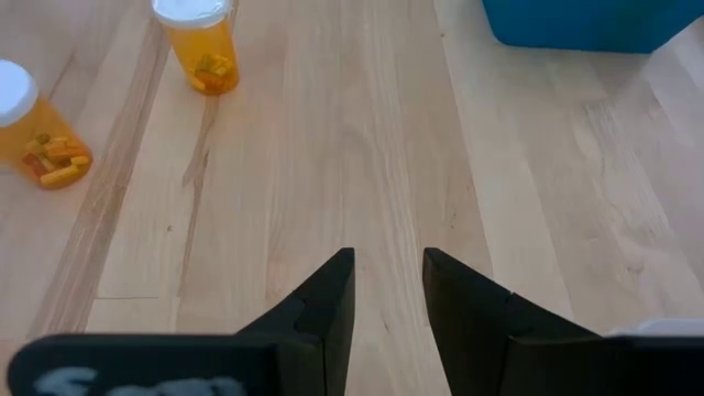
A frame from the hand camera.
From where the camera sits, does the point at (382, 183) lie nearer than the point at (586, 84)? (Y/N) Answer: Y.
Is the point at (437, 149) nearer the camera than the point at (483, 58) is? (Y/N) Answer: Y.
What's the 3D distance the point at (437, 149) to the point at (483, 58), in mm? A rough figure will do. Answer: About 116mm.
Could you estimate how far the point at (605, 150) is from the camera, in mm? A rough figure will do. Answer: About 279mm.
In this picture, how far from the camera is the point at (681, 237), in mm? A rough figure will do. Answer: About 247mm.
How far away from the viewer does the point at (374, 176) sit, in mm? A rough figure will do. Answer: About 249mm.
